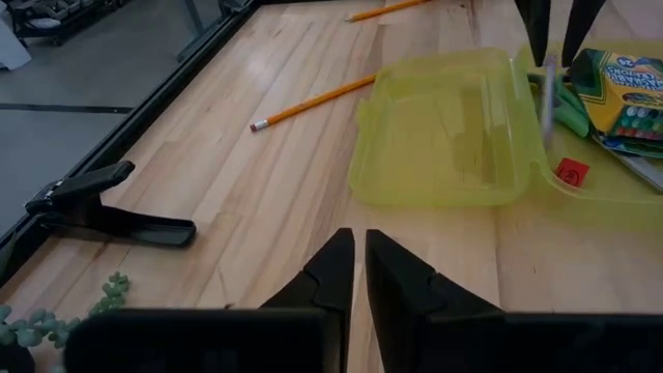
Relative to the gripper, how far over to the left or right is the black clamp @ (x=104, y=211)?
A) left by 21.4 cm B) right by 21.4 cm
A) left by 21.4 cm
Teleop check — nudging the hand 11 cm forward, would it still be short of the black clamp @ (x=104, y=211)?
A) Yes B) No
A) Yes
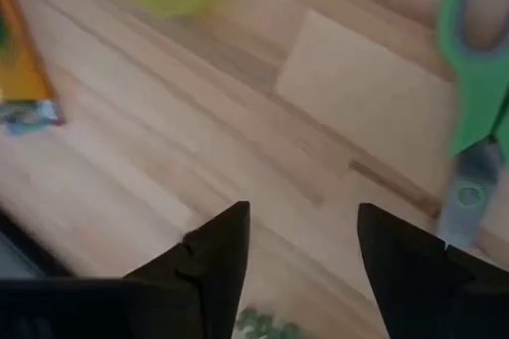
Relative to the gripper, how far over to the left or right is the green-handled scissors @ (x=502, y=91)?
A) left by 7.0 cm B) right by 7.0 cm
B) right by 7.0 cm
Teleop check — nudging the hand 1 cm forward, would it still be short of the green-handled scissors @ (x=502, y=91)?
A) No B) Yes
B) Yes
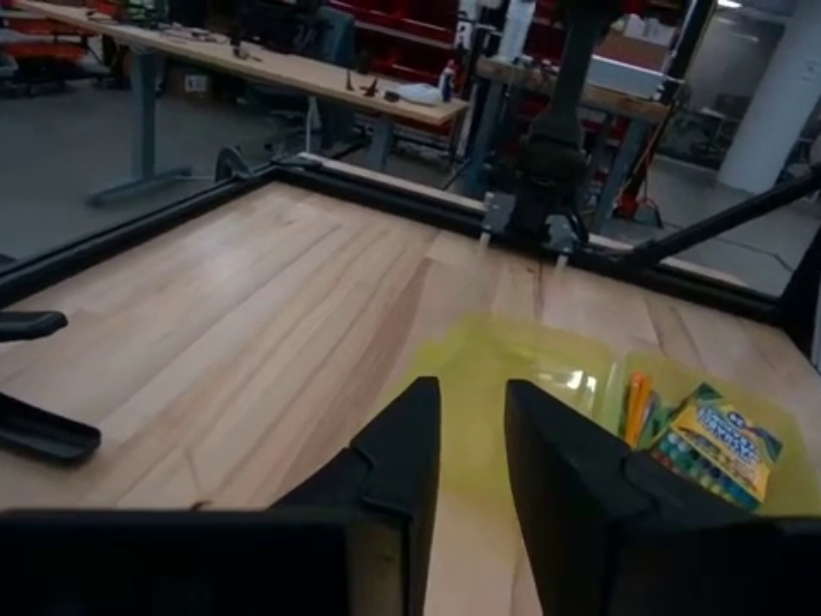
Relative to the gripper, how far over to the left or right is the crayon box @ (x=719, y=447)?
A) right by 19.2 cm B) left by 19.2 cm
A) right by 19.2 cm
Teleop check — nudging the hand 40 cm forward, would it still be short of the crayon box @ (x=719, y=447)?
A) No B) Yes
A) No
